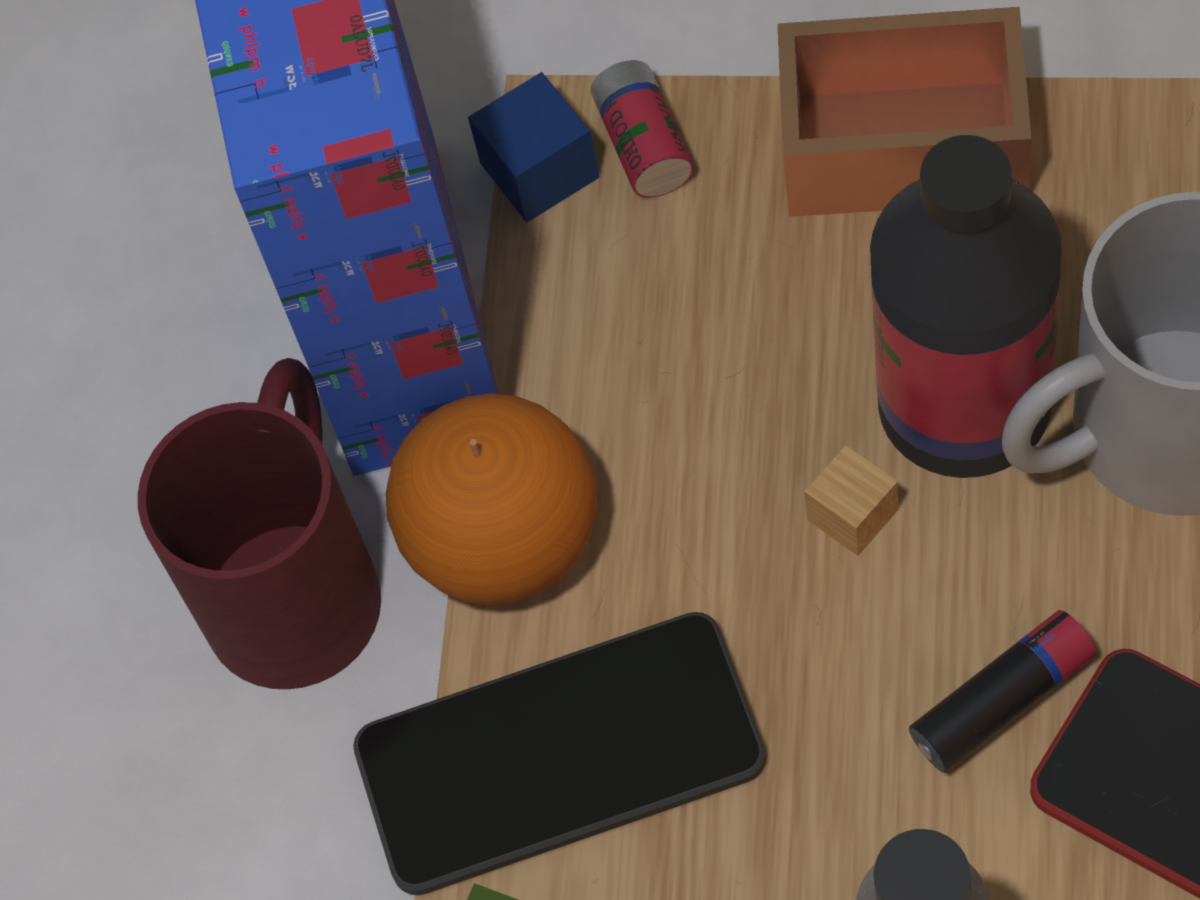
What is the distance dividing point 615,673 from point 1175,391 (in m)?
0.226

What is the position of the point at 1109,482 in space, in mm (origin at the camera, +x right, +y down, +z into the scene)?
(188, 12, 1076)

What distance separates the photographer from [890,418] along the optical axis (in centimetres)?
108.2

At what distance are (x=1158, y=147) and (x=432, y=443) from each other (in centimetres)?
32.0

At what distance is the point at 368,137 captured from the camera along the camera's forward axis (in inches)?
36.82

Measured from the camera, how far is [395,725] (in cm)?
106.1

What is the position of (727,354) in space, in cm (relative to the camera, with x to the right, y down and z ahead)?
(4.9, -3.7, 112.5)

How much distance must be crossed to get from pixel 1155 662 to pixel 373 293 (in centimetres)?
30.7

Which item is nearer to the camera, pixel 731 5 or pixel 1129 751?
pixel 1129 751

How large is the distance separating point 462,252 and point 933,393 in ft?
0.694

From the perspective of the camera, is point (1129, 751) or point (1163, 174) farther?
point (1163, 174)

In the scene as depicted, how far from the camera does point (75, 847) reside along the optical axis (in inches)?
41.82

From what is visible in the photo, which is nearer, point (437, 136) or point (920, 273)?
point (920, 273)

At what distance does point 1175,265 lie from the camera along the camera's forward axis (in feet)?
3.478

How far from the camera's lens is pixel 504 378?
1.131 meters

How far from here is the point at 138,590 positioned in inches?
43.58

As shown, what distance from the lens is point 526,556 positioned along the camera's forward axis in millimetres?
1038
